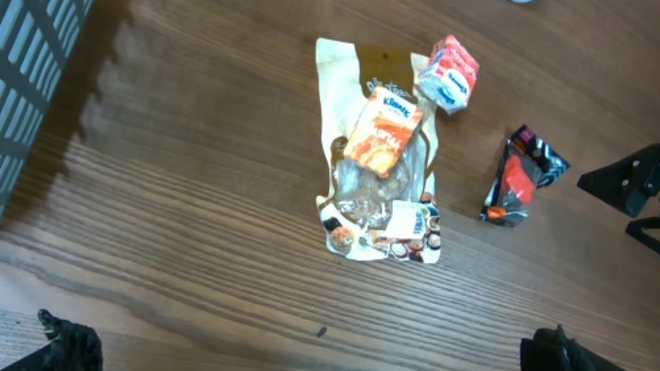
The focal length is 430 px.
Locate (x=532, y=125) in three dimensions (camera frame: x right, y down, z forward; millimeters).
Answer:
(254, -75, 547)

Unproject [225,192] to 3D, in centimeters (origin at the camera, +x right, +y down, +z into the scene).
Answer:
(-10.0, 0.7, 40.6)

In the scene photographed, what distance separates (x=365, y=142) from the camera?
15.87 inches

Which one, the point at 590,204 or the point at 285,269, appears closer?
the point at 285,269

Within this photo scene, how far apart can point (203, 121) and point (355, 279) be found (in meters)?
0.223

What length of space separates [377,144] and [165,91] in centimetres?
20.1

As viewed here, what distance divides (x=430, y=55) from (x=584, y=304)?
390mm

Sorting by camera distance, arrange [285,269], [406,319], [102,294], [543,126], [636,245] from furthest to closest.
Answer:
1. [636,245]
2. [543,126]
3. [406,319]
4. [285,269]
5. [102,294]

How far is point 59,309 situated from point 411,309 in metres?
0.348

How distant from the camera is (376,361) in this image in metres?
0.459

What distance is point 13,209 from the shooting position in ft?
1.125

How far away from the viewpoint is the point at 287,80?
0.432m

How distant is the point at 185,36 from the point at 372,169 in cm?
21.4

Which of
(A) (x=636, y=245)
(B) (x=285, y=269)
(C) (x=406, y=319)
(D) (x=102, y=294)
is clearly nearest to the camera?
(D) (x=102, y=294)

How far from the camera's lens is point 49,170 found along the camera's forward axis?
13.91 inches

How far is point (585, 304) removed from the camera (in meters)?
0.575

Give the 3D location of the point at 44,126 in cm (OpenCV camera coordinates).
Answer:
(-24.2, -5.0, 35.3)

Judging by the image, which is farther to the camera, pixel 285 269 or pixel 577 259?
pixel 577 259

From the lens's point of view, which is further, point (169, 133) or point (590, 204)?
point (590, 204)

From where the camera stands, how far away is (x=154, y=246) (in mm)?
382

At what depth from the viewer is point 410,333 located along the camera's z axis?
1.562 ft

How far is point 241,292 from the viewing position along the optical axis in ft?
1.342

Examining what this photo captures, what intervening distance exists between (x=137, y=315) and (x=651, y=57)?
746 millimetres
